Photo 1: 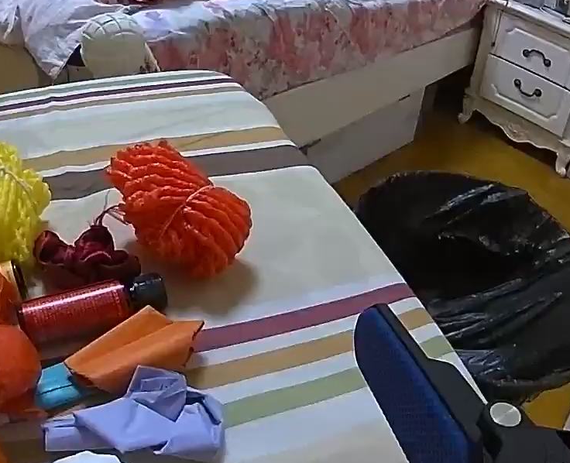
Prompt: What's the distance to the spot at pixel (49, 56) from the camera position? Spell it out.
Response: six hundred four millimetres

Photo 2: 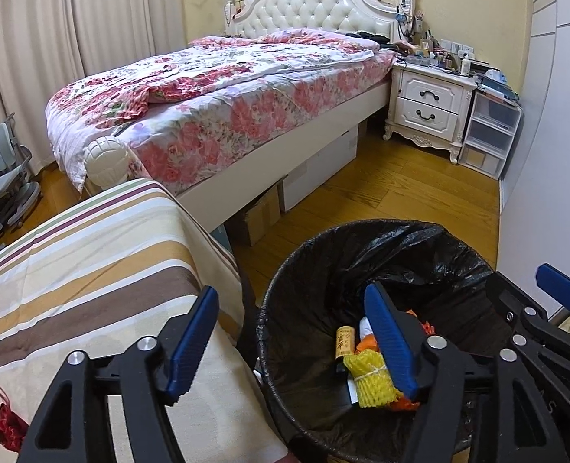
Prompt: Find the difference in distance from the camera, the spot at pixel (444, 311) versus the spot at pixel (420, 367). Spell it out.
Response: two hundred eight millimetres

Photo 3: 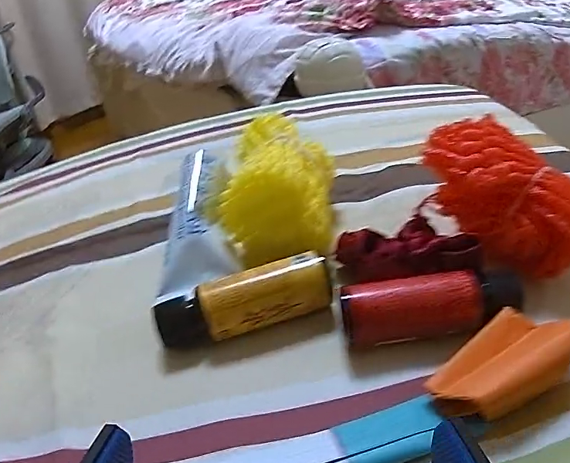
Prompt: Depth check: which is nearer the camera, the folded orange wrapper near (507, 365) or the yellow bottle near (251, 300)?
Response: the folded orange wrapper

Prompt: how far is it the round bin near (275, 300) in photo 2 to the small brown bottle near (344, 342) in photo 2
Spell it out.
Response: one hundred nineteen millimetres

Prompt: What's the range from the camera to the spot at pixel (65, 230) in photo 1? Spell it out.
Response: two hundred sixty millimetres

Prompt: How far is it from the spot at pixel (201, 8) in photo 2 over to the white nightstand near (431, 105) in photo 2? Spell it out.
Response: two thousand seven hundred ninety-four millimetres

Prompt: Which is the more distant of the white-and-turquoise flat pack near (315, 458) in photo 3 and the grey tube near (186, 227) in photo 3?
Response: the grey tube

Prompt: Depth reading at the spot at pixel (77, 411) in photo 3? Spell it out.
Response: one hundred sixty-two millimetres

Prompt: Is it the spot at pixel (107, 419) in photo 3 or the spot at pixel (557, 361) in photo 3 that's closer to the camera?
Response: the spot at pixel (557, 361) in photo 3

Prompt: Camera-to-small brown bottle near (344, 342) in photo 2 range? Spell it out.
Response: three hundred one millimetres

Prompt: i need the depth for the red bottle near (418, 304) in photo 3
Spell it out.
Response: one hundred fifty-eight millimetres

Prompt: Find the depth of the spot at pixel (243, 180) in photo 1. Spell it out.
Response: three hundred twenty-five millimetres

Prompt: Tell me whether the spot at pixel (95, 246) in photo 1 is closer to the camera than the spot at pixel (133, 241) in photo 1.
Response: yes

